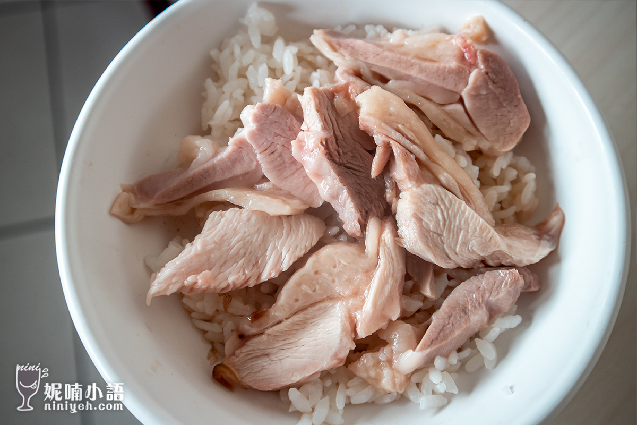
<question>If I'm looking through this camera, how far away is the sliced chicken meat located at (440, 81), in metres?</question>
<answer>About 0.131 metres</answer>
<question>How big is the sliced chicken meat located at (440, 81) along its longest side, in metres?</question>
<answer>About 0.057 metres</answer>
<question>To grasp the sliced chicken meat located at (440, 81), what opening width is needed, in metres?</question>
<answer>About 0.026 metres</answer>
